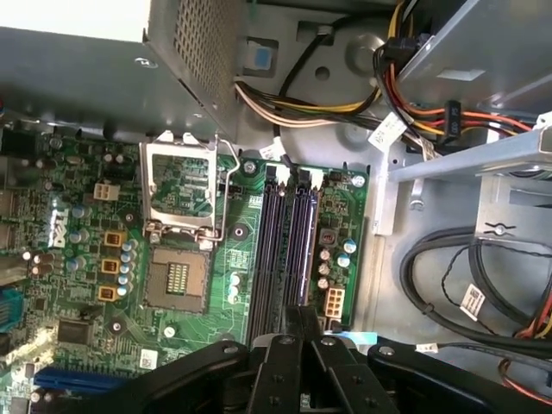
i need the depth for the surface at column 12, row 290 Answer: It's 224 mm away.
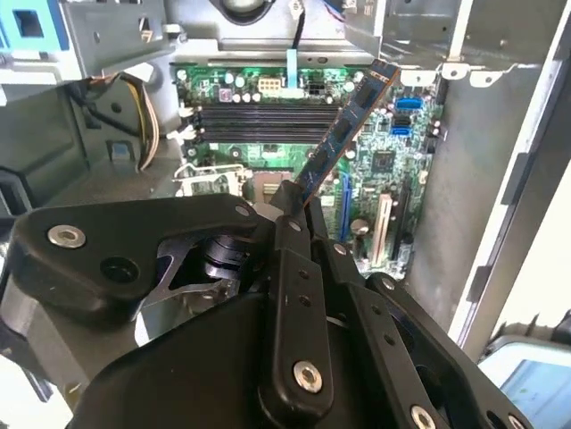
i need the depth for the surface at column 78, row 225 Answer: It's 72 mm away.
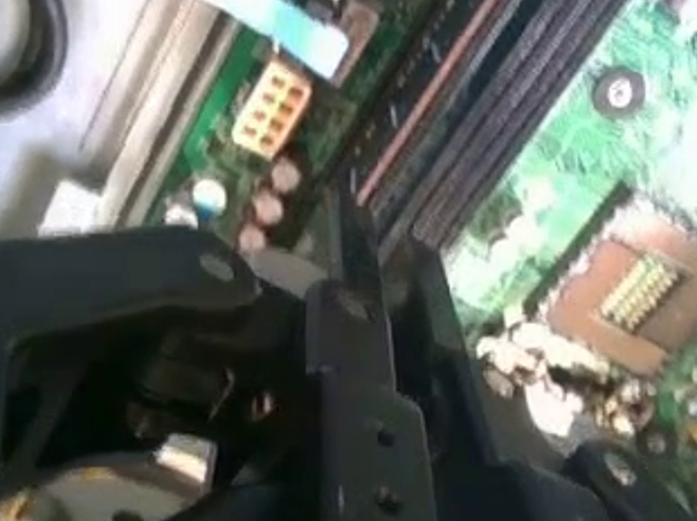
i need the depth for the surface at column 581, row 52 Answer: It's 190 mm away.
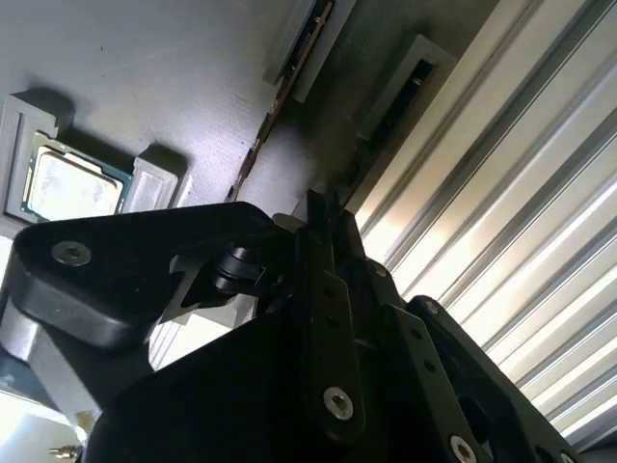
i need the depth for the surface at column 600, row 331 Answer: It's 206 mm away.
